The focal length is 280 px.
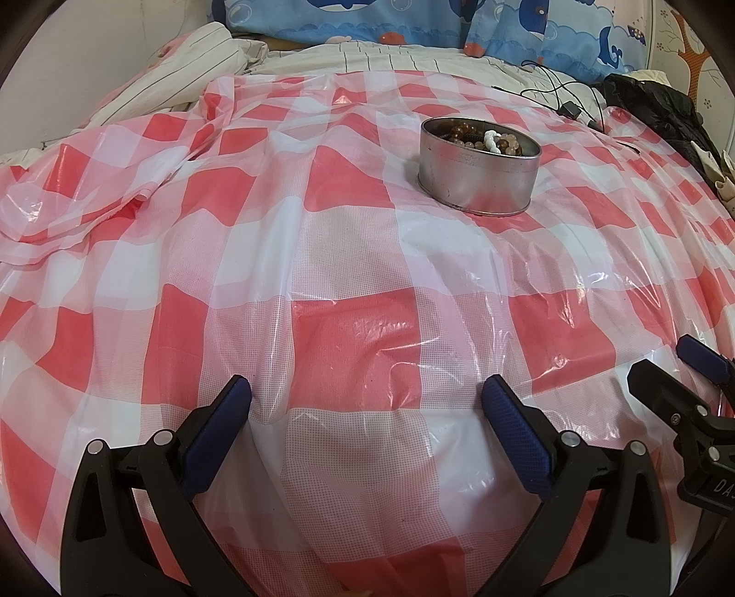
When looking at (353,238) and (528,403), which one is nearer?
(528,403)

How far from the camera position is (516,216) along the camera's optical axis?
0.179m

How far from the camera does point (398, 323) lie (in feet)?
0.383

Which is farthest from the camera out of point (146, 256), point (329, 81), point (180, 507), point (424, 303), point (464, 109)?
point (329, 81)

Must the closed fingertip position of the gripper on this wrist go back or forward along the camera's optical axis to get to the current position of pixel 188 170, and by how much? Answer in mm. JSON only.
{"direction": "forward", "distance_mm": 50}

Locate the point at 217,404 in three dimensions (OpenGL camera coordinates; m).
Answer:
(-0.051, -0.036, -0.083)

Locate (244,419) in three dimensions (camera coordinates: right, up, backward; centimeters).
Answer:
(-4.6, -4.6, -9.4)

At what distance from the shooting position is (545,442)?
0.063 meters

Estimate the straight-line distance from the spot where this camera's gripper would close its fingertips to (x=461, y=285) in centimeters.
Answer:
6.2

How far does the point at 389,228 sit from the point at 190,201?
132 mm

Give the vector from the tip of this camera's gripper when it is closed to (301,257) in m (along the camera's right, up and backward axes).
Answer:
(-0.031, 0.055, -0.003)

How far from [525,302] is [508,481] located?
88 millimetres

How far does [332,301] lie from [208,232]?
83mm

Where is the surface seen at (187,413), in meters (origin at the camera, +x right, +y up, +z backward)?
(-0.070, -0.045, -0.089)

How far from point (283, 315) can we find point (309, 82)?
1.516 feet

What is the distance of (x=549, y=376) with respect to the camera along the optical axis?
10.6 centimetres

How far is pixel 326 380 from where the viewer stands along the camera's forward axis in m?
0.101

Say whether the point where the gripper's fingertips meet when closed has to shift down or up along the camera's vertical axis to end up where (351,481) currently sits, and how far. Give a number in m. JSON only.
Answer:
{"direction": "down", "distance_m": 0.025}

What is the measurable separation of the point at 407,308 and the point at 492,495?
85 mm

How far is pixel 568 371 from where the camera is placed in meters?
0.105

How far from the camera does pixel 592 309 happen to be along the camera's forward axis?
123mm

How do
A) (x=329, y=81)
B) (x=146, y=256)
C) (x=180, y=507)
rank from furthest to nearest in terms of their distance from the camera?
(x=329, y=81) → (x=146, y=256) → (x=180, y=507)

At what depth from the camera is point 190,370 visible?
0.099 m

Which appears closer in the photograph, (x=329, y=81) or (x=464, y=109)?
(x=464, y=109)

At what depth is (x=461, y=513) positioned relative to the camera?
2.82 inches

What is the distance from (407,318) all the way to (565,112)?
0.717 metres
